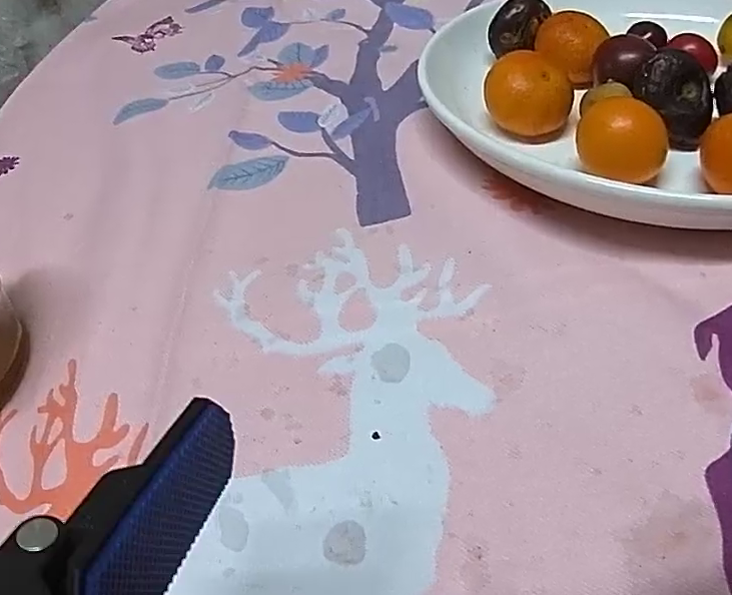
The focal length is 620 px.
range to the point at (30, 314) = 11 inches
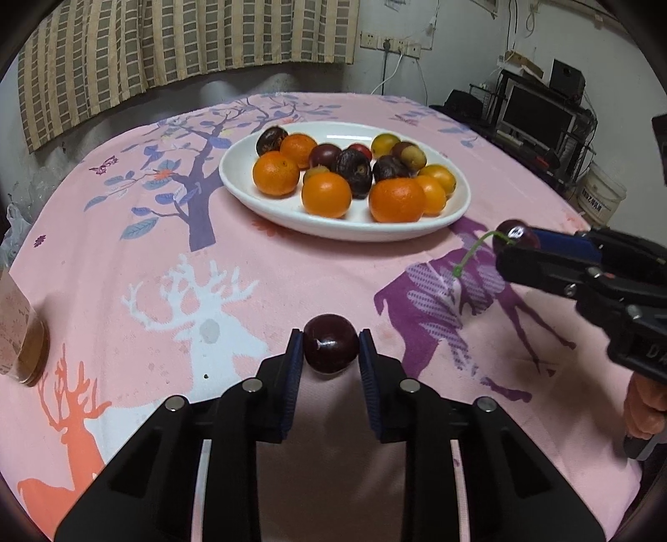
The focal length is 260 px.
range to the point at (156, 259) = 7 inches
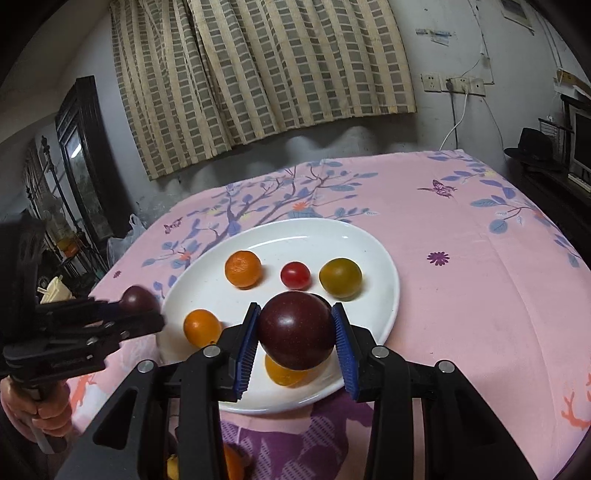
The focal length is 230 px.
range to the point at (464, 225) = 10 inches
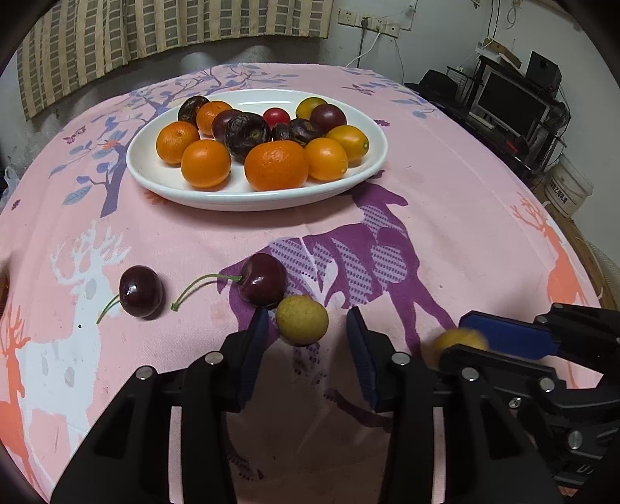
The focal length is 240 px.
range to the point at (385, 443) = 3 inches
